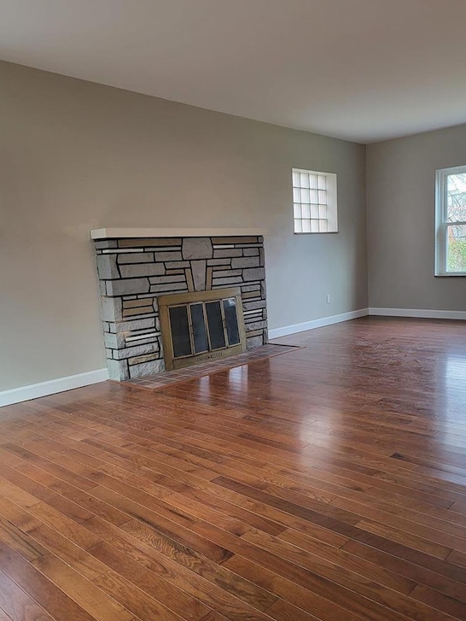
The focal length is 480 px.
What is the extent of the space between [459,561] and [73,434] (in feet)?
7.71

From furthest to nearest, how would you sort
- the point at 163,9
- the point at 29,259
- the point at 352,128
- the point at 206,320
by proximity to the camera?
1. the point at 352,128
2. the point at 206,320
3. the point at 29,259
4. the point at 163,9

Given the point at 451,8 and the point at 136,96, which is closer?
the point at 451,8

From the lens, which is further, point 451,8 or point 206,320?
point 206,320

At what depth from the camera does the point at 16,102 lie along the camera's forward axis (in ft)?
12.6

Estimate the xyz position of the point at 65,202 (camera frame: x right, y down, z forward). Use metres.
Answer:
(-1.44, -0.93, 4.17)

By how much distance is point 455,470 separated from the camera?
229cm

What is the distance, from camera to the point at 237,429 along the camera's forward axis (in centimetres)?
303

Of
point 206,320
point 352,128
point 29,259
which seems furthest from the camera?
point 352,128

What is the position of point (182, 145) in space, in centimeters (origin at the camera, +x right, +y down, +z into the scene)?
(-53, -173, 506)

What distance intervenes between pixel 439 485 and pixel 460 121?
5741 millimetres

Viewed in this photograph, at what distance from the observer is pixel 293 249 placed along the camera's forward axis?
649 cm

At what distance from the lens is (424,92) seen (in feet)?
16.2

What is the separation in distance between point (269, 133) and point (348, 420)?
13.7ft

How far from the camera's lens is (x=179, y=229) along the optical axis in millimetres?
4731

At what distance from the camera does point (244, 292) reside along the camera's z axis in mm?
5520

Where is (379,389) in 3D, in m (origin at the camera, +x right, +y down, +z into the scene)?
(1.13, 0.61, 3.68)

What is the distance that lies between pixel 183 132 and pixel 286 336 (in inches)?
110

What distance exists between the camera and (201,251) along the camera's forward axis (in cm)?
503

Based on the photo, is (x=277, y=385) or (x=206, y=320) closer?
(x=277, y=385)

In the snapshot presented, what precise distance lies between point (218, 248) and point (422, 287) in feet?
12.1

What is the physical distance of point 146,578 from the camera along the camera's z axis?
1.66 m

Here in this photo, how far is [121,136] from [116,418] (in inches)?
104
